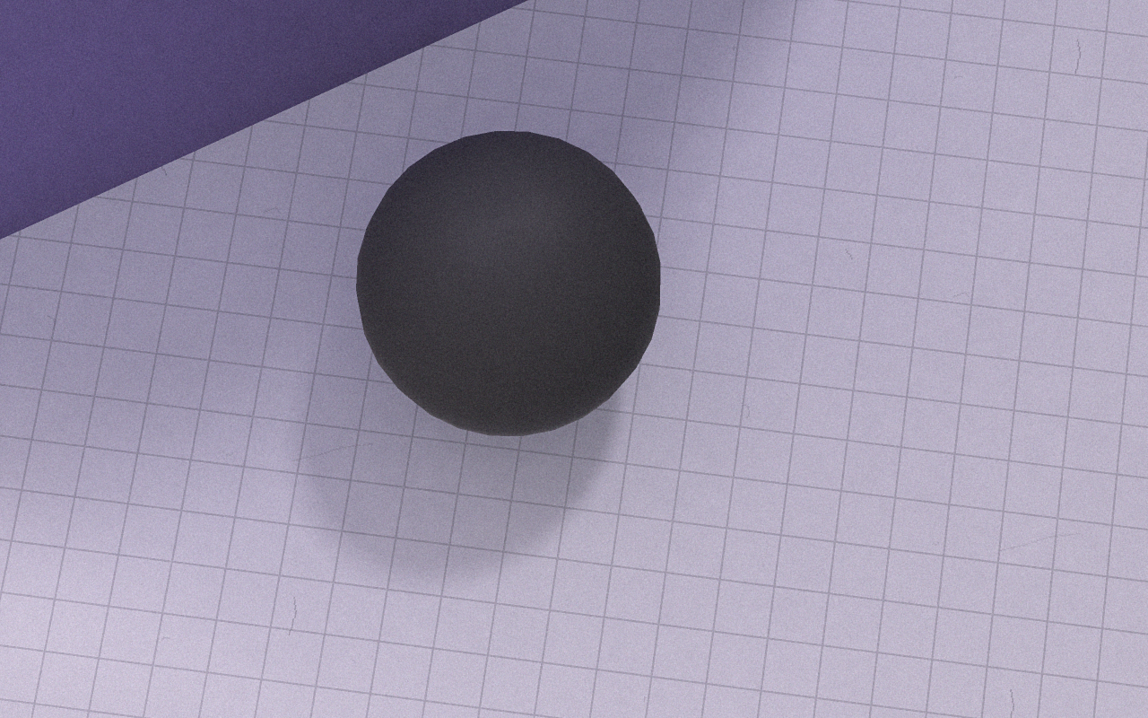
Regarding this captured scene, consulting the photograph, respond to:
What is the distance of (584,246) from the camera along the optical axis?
0.844m

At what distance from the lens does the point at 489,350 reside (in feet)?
2.766

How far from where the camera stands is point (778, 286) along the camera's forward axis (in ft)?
2.978

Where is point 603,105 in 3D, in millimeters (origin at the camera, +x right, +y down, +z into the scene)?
(7, -59, 925)

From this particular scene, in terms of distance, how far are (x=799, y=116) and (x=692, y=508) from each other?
0.326 ft

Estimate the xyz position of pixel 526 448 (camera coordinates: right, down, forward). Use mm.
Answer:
(-11, 20, 894)

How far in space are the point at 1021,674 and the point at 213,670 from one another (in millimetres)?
177

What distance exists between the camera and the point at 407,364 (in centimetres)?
85.4

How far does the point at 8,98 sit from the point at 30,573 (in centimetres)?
10.7

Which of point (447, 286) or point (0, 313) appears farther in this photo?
point (0, 313)

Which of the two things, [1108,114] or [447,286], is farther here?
[1108,114]

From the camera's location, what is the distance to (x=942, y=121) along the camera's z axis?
3.026ft

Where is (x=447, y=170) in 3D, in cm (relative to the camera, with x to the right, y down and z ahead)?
(-2.7, -4.0, 85.3)

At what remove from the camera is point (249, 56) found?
893mm

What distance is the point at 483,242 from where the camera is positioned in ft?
2.758

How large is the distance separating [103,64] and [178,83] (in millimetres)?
28

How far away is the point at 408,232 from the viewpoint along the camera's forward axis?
849 mm

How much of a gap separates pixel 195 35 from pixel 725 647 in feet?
0.581

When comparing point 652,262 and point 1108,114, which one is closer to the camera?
point 652,262

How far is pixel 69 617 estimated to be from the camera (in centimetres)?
88.1

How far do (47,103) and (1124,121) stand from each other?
0.247 meters
